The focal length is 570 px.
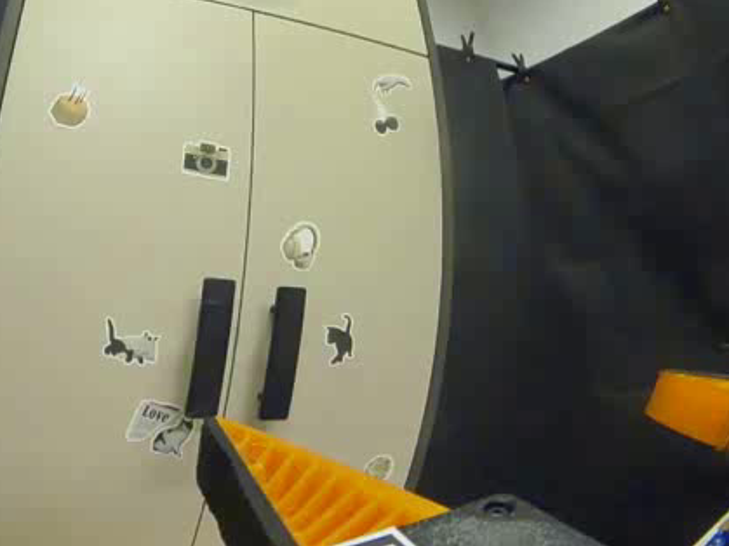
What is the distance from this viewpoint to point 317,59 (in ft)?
1.985

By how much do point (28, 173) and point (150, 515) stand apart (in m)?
0.403

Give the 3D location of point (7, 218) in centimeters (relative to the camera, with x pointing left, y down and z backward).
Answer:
(30.4, -4.7, -40.4)

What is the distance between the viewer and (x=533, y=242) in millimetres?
1376

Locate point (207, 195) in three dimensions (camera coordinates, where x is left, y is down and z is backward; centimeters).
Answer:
(15.1, -8.5, -51.4)

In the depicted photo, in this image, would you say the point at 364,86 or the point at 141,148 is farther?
the point at 364,86

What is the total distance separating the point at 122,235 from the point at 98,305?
0.076 metres

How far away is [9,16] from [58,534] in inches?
23.51

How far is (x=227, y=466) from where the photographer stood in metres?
0.139

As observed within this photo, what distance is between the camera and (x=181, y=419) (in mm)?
500

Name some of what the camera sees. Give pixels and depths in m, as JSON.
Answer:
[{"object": "shoe cabinet", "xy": [176, 286], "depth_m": 0.495}, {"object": "matching handle", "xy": [284, 352], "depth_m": 0.516}]

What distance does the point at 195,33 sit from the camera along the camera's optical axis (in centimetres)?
52.1

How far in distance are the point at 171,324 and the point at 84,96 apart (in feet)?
0.860

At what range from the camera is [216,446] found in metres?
0.150

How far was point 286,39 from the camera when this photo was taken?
23.03 inches

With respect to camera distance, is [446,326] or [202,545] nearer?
[202,545]

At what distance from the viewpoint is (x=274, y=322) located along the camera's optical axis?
0.521 m

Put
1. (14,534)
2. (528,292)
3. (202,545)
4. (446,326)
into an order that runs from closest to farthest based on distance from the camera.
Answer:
(14,534) < (202,545) < (446,326) < (528,292)
